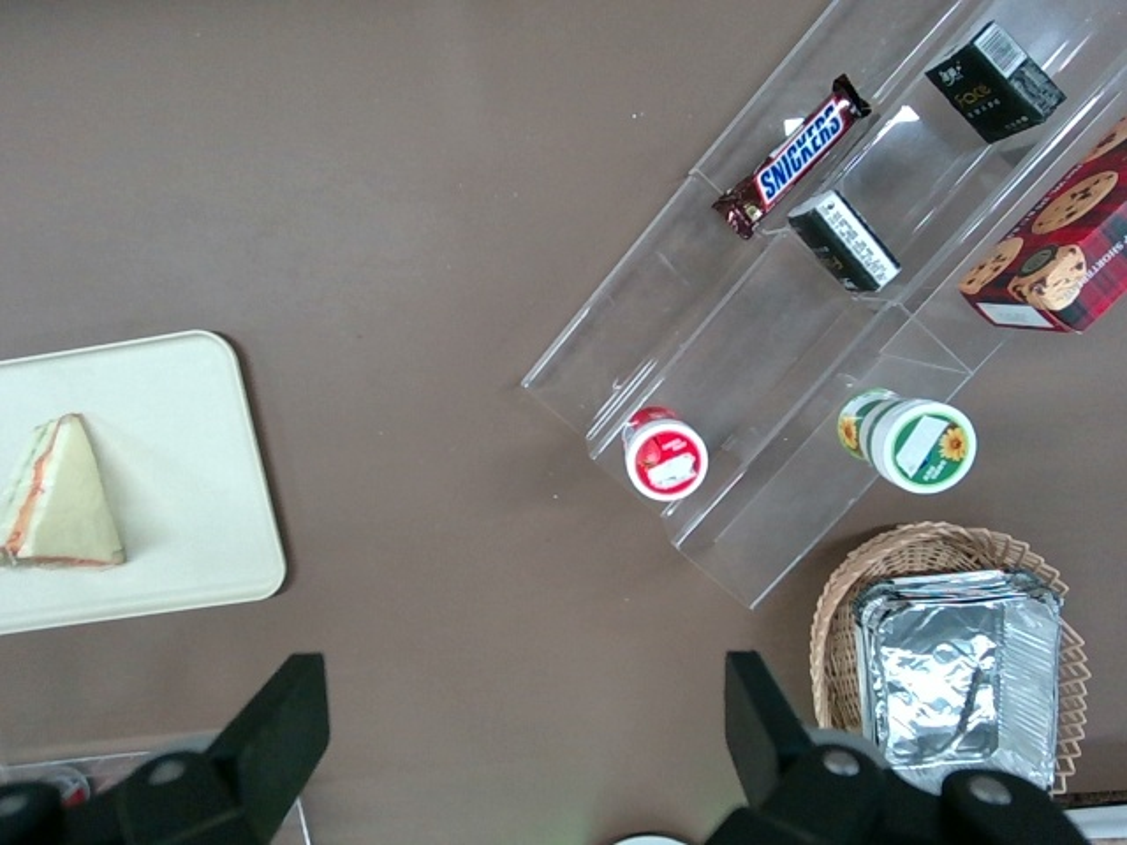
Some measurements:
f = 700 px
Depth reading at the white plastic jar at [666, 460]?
I'd say 16.2 inches.
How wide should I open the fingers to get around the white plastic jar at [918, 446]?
It's about 1.9 inches across.
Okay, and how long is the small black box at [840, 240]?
2.8 inches, roughly.
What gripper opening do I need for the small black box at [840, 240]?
Just about 1.5 inches.
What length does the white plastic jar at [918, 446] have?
Roughly 3.0 inches at its longest.
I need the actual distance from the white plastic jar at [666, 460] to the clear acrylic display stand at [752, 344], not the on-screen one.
Just about 9.3 inches.
